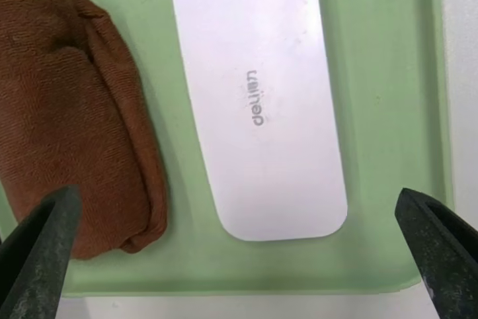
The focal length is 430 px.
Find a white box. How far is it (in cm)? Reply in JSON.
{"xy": [268, 137], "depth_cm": 17.7}
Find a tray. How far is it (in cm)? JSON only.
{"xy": [381, 263], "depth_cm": 20.6}
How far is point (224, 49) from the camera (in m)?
0.17
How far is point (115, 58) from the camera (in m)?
0.21
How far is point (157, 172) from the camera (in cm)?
21.8
